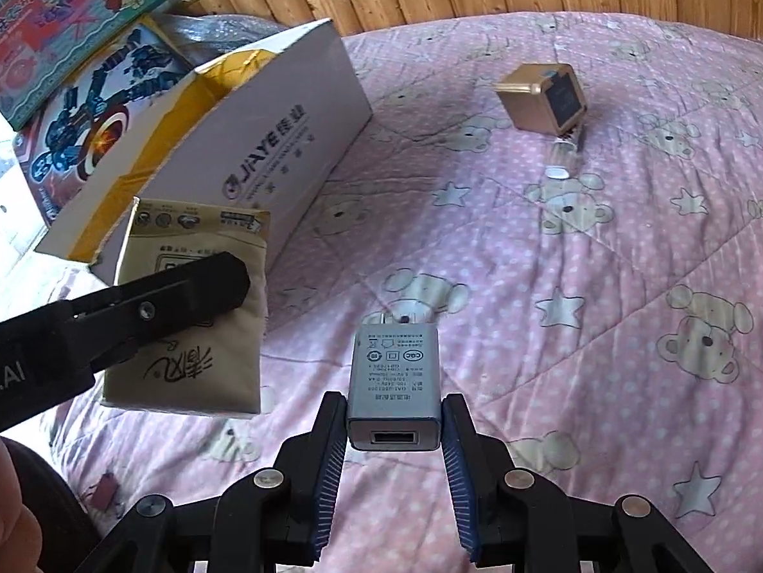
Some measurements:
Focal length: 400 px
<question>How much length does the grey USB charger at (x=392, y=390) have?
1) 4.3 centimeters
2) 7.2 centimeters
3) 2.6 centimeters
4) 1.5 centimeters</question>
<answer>1</answer>
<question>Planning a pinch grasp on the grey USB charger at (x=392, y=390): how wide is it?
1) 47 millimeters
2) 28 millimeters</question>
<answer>2</answer>
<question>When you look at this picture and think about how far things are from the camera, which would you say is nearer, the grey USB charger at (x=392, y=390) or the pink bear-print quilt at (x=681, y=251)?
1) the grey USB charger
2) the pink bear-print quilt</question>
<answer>1</answer>
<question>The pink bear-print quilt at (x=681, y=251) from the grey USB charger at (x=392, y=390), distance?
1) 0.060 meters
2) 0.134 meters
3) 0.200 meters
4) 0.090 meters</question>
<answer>3</answer>
